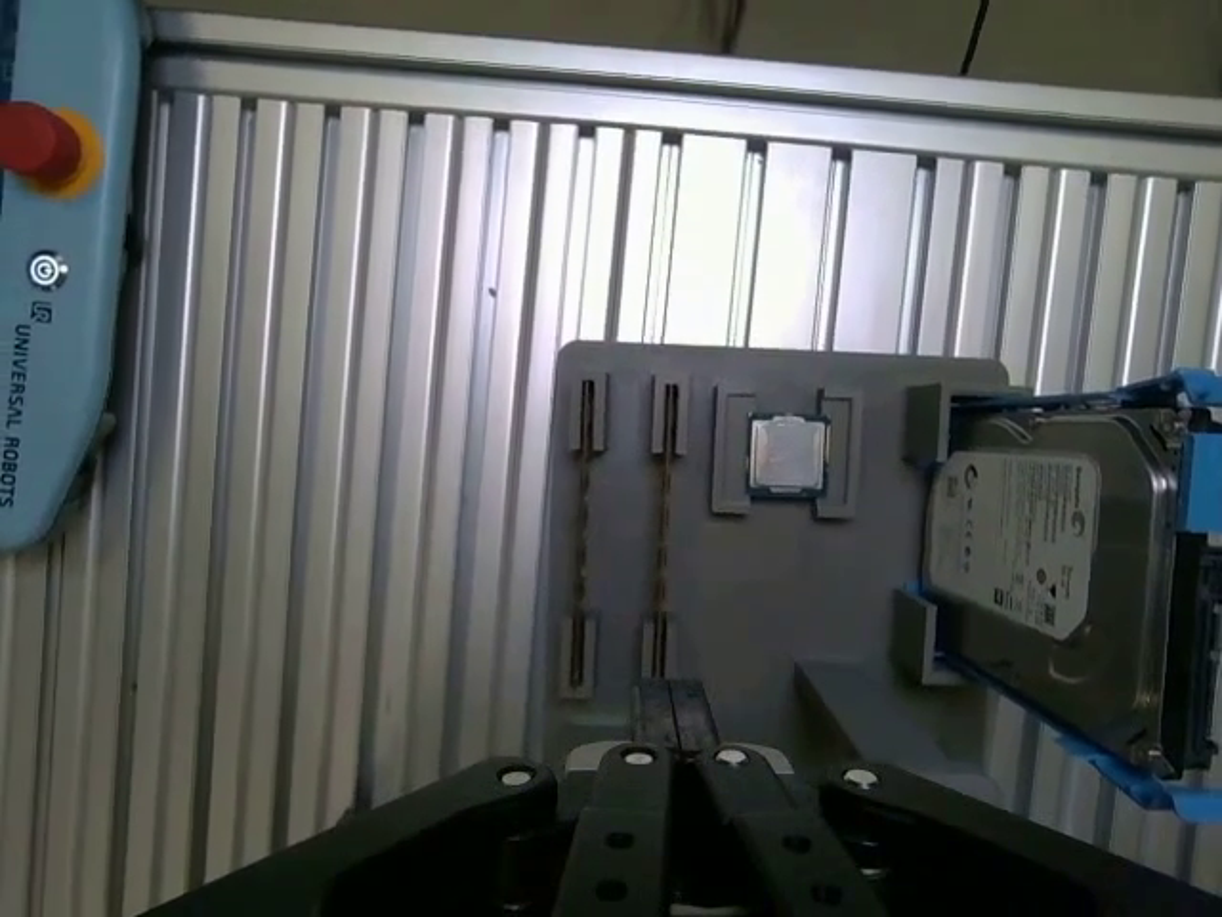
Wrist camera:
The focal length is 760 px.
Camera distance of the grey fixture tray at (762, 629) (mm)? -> around 349 mm
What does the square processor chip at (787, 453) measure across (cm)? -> around 3.4 cm
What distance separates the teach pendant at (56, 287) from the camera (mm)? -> around 318 mm
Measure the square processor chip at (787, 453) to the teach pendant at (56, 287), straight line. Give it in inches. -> around 12.7 in
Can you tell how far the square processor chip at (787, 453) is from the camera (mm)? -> around 333 mm
